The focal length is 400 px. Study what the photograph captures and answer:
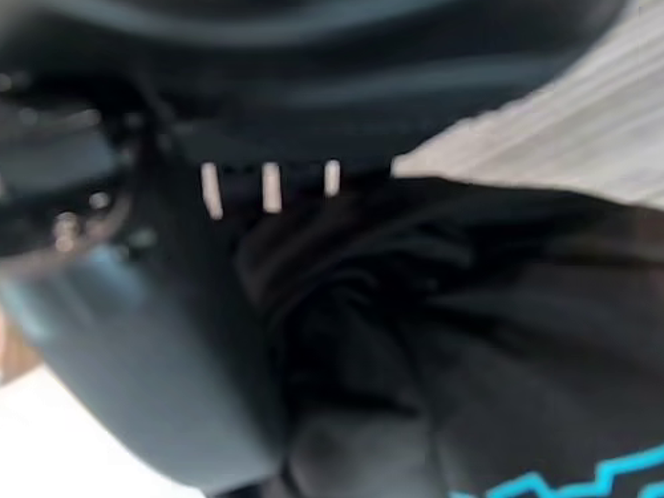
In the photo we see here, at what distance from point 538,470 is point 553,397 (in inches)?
0.64

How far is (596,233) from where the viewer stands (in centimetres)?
10.5

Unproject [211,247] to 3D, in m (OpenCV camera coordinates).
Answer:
(-0.019, 0.000, 0.060)

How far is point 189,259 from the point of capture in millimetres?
55

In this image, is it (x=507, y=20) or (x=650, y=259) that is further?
(x=650, y=259)

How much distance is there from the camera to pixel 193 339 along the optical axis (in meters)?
0.057

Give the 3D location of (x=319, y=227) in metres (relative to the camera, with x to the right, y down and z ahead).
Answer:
(-0.004, -0.006, 0.109)

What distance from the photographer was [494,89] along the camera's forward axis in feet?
0.197

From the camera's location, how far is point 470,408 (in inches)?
3.68

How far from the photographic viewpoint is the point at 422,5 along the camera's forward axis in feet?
0.157

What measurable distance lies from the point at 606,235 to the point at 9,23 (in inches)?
4.80

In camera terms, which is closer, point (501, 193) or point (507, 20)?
point (507, 20)

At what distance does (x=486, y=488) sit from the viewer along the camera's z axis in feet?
0.302

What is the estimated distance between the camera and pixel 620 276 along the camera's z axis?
9.9cm

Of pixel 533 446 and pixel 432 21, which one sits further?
pixel 533 446

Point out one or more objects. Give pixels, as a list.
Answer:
- black cloth (539,360)

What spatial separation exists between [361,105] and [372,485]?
79 millimetres

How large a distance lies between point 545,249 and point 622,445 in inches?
1.76
